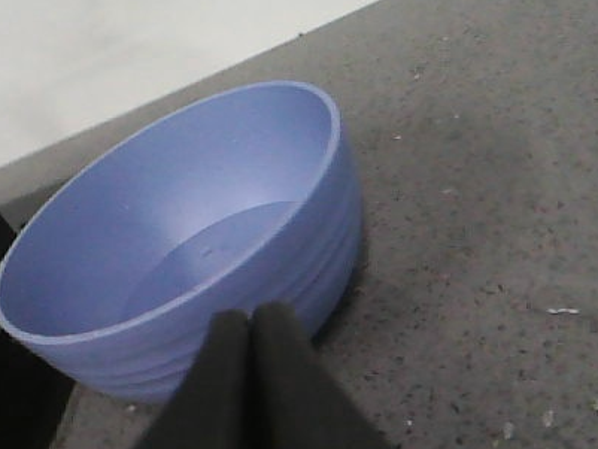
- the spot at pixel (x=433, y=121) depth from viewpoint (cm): 37.3
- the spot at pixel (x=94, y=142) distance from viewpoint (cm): 57.4
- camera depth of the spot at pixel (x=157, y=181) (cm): 34.6
